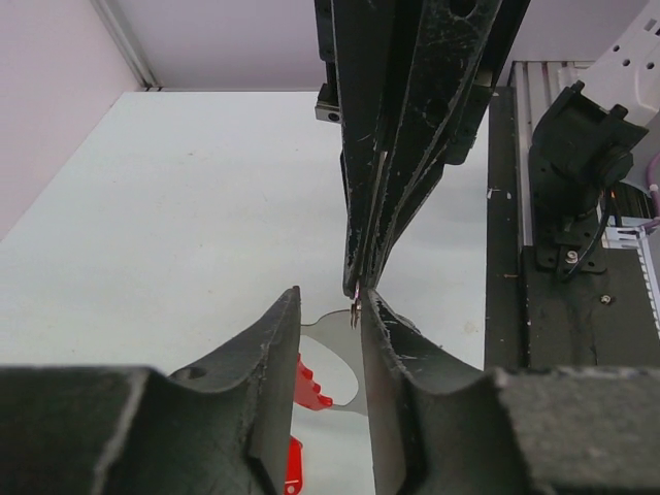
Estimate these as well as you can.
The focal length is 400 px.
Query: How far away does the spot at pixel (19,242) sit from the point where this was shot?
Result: 23.4in.
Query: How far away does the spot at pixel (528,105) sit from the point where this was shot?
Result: 24.2in.
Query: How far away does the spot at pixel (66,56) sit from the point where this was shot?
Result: 26.8in.
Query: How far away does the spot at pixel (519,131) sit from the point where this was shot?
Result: 23.0in.
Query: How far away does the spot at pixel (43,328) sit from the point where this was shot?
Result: 19.7in.
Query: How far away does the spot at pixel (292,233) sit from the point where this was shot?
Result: 21.0in.
